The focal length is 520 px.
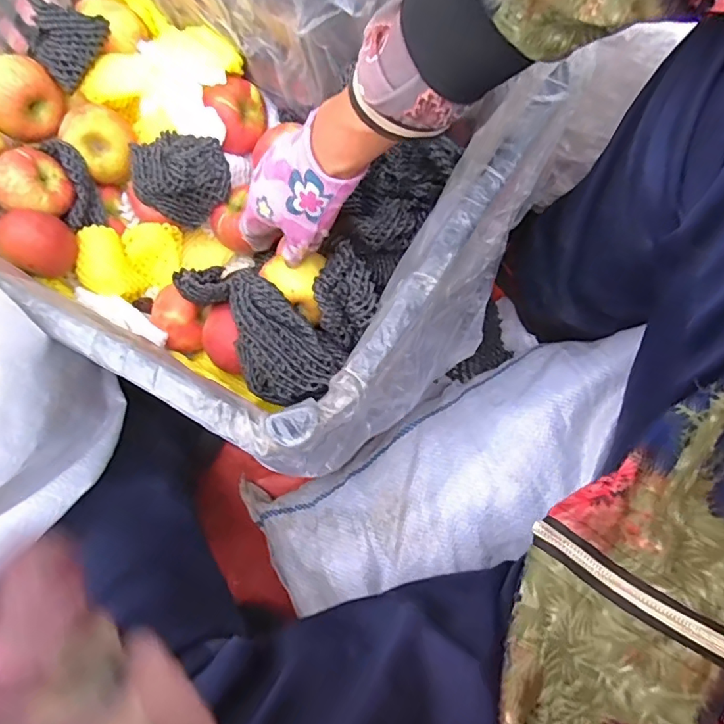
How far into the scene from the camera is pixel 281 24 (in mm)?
457

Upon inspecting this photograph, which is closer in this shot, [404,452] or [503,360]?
[404,452]

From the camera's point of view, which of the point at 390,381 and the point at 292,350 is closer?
the point at 390,381

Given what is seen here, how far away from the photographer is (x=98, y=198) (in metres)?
0.521

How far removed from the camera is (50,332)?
0.951 feet

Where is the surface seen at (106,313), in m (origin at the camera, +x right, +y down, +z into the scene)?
(-0.247, -0.047, 0.496)

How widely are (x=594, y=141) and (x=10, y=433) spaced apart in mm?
459

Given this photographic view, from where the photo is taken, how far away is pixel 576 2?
21.7 centimetres

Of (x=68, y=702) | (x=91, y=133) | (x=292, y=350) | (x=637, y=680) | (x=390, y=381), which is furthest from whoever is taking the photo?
(x=91, y=133)

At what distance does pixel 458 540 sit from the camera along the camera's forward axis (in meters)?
0.419

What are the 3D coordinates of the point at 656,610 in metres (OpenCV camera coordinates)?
(0.118, 0.100, 0.214)

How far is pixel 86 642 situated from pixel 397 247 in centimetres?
40.6

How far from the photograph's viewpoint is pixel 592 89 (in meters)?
0.398

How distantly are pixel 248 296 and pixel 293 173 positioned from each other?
0.121 m

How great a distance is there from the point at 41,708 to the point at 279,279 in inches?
14.83

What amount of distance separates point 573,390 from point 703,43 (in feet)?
0.865

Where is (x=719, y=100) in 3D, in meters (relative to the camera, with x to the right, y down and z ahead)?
(0.146, -0.107, 0.221)

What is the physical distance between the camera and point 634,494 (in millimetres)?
236

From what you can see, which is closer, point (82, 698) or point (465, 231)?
point (82, 698)

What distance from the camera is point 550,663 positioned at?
217mm

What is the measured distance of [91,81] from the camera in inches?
20.22

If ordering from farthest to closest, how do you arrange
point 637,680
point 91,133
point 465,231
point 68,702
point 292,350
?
point 91,133, point 292,350, point 465,231, point 637,680, point 68,702

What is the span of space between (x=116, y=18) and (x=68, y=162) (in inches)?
6.26
